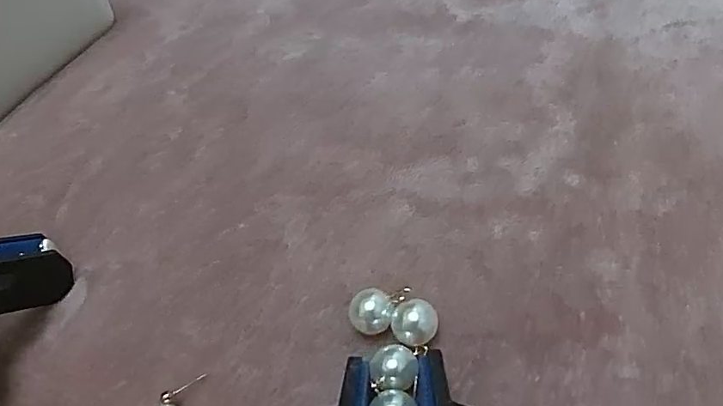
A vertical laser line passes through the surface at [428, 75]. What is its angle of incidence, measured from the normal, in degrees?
0
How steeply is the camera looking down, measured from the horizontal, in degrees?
50
